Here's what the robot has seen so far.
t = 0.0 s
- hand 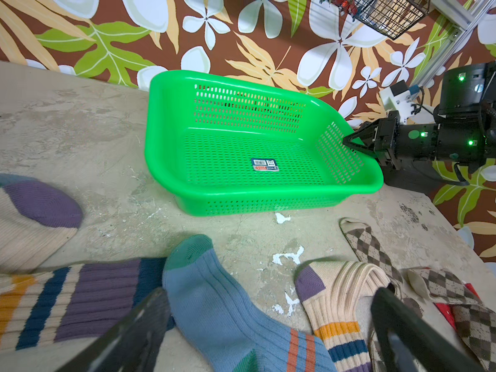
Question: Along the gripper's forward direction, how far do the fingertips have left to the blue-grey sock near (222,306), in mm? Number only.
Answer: 87

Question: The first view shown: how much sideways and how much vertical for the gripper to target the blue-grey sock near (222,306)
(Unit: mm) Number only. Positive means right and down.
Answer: (-56, 132)

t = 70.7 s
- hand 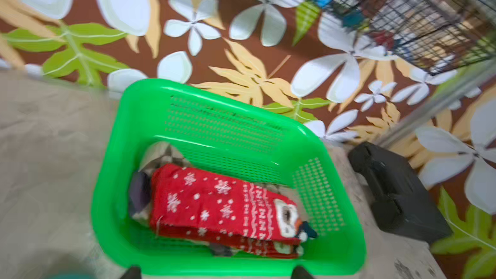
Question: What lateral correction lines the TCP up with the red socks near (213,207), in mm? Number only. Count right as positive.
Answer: -8

